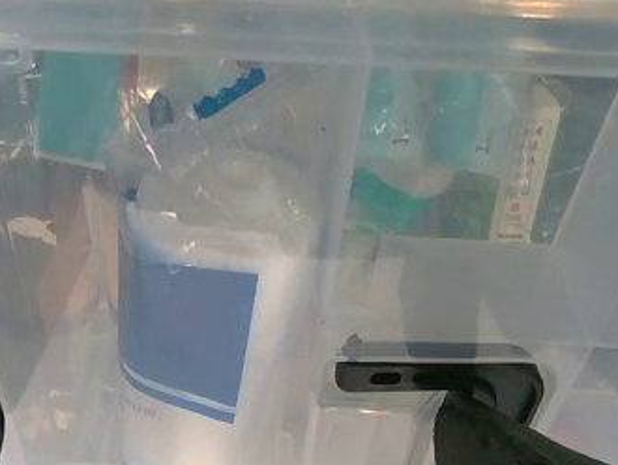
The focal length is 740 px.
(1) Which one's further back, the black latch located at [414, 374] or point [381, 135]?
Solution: the black latch located at [414, 374]
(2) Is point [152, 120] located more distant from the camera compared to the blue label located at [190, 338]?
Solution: nope
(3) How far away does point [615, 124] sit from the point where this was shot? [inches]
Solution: 4.3 in
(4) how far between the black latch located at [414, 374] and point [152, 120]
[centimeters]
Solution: 6.7 cm
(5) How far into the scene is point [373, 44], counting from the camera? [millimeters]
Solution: 100 mm
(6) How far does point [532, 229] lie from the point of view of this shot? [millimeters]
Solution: 121 mm
